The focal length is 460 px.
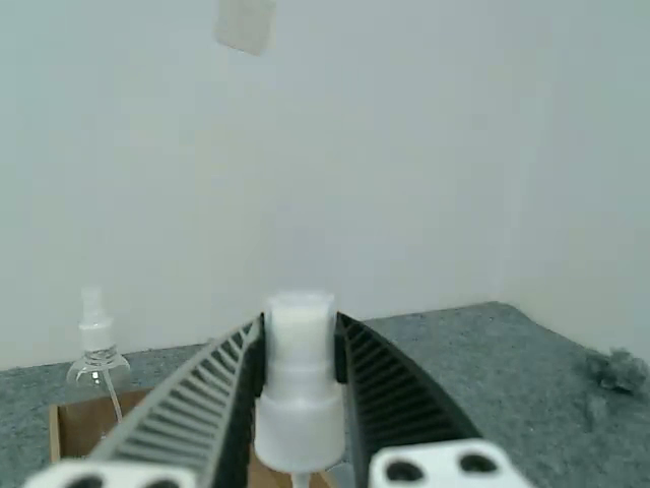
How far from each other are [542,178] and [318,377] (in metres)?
0.72

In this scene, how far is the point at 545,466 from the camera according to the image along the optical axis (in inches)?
17.02

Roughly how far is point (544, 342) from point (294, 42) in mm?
573

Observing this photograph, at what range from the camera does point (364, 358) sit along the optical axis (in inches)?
4.34

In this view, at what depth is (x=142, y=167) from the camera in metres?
0.46

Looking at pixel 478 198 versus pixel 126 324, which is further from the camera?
pixel 478 198

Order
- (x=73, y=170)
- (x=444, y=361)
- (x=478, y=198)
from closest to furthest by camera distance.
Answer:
(x=73, y=170)
(x=444, y=361)
(x=478, y=198)

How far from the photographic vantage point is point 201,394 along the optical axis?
9.2 centimetres

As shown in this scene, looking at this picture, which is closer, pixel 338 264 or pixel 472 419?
pixel 472 419

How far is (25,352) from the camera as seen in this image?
453mm

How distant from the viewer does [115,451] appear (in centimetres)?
7.7

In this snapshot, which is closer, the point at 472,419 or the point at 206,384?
the point at 206,384

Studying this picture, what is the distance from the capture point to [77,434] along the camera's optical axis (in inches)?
13.54

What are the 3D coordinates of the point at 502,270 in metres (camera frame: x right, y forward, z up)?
(0.315, 0.810, -0.041)

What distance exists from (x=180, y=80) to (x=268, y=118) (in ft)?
0.33

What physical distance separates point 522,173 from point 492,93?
0.16 m

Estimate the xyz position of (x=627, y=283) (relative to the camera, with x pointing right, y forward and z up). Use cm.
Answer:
(41.9, 63.4, -4.9)

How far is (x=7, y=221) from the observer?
1.358 ft

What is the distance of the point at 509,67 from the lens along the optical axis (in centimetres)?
66.2

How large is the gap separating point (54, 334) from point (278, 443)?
0.42 meters

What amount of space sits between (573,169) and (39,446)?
74.0cm

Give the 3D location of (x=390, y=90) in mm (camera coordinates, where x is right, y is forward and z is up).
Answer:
(84, 577, 197)

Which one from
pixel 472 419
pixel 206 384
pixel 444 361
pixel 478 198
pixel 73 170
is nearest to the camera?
pixel 206 384
